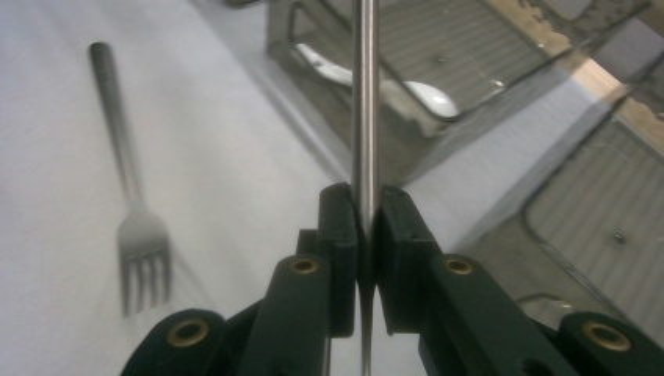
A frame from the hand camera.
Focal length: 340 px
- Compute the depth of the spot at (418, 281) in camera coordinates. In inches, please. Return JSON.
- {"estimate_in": 3.0}
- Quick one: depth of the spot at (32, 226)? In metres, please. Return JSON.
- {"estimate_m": 0.170}
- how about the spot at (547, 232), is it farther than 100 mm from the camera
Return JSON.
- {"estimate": true}
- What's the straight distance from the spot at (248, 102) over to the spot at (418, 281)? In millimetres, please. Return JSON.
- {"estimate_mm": 193}
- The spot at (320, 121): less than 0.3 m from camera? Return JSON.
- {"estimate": true}
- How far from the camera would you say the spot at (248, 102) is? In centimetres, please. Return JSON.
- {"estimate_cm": 23.4}
